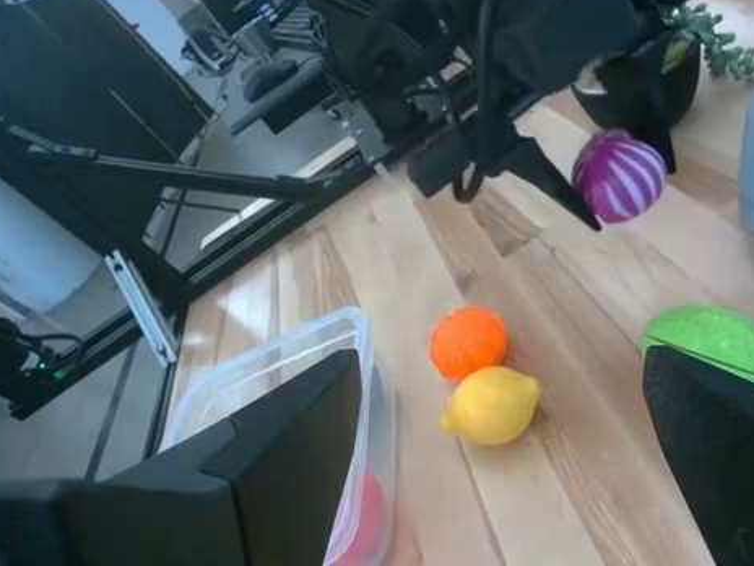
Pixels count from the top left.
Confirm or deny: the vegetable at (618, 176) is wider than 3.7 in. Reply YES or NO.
NO

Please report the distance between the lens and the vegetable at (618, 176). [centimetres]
28.4 cm

